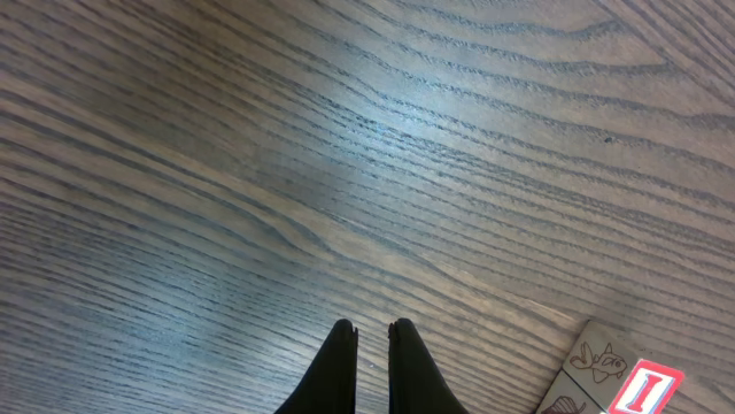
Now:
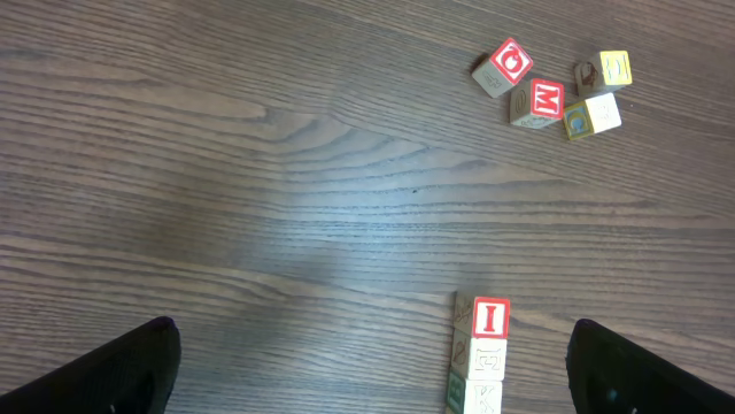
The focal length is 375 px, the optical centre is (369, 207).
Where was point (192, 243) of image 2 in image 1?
[189, 114]
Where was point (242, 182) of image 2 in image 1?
[315, 18]
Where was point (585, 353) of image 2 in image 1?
on the gripper
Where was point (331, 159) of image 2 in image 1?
[496, 28]
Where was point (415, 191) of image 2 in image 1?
[608, 140]
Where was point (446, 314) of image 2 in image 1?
[563, 343]
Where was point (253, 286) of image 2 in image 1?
[284, 226]
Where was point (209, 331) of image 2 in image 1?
[192, 279]
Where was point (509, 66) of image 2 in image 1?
out of view
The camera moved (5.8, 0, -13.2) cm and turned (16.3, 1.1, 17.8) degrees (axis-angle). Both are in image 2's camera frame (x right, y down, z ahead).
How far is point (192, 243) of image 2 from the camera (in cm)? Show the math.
In image 1: (189, 114)
Lens distortion: small
With the camera's turn undone = (189, 114) rotated by (-16.3, -1.1, -17.8) degrees = (178, 281)
Disparity in y = 281 - 243 = 38 px
Pixels from centre = 281 - 207 = 74 px
Depth = (focal length * move down - pixels from centre * move ahead) / disparity = (375 * 0 - 74 * (-13.2)) / 38 = (0 - (-976.8)) / 38 = 976.8 / 38 = 25.7 cm
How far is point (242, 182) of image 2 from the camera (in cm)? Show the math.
In image 1: (315, 18)
Lens distortion: small
With the camera's turn undone = (315, 18) rotated by (-16.3, -1.1, -17.8) degrees = (278, 160)
Disparity in x = 278 - 242 = 36 px
Pixels from centre = 278 - 369 = -91 px
Depth = (focal length * move right - pixels from centre * move ahead) / disparity = (375 * 5.8 - (-91) * (-13.2)) / 36 = (2175 - 1201.2) / 36 = 973.8 / 36 = 27.0 cm
